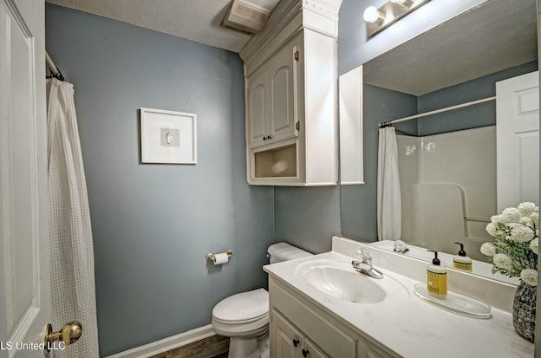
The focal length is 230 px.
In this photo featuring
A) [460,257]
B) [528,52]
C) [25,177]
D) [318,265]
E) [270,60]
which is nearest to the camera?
[25,177]

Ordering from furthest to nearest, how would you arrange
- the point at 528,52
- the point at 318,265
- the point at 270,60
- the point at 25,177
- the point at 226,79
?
the point at 226,79 > the point at 270,60 > the point at 318,265 > the point at 528,52 > the point at 25,177

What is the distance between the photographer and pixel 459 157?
95cm

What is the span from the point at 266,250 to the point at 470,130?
5.55 feet

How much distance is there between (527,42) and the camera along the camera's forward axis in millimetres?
784

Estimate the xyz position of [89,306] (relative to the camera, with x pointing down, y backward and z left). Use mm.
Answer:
(711, -1292, 1010)

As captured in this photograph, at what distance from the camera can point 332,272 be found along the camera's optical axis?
127 cm

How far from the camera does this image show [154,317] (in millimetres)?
1683

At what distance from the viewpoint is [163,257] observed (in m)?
1.71

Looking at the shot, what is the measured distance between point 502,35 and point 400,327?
3.52ft

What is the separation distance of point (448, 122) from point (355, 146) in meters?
0.47

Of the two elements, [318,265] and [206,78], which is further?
[206,78]

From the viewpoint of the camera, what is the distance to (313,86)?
1.36 m

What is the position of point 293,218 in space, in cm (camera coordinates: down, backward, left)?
(33, -192, -19)

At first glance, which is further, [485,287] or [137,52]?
[137,52]

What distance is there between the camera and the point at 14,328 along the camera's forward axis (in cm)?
41

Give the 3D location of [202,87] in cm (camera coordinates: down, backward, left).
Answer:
(-73, -185, 54)

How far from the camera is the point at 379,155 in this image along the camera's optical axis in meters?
1.27

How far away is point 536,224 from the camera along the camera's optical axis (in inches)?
27.6

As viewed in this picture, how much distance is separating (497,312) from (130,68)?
2300 mm

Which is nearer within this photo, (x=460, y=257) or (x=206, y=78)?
(x=460, y=257)

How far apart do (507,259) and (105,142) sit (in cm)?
206

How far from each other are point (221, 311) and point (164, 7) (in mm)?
2008
